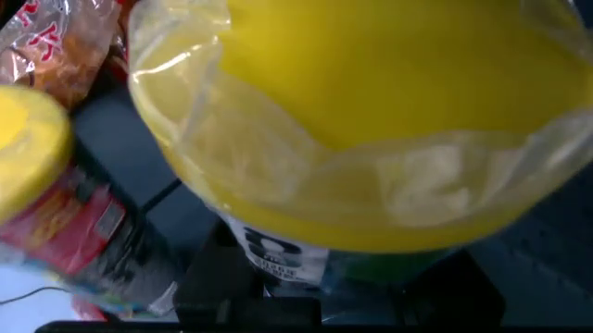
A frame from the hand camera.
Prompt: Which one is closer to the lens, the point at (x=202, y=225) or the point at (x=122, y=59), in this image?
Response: the point at (x=202, y=225)

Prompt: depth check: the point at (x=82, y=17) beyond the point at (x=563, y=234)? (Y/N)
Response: Y

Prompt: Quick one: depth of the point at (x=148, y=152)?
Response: 36.6 cm

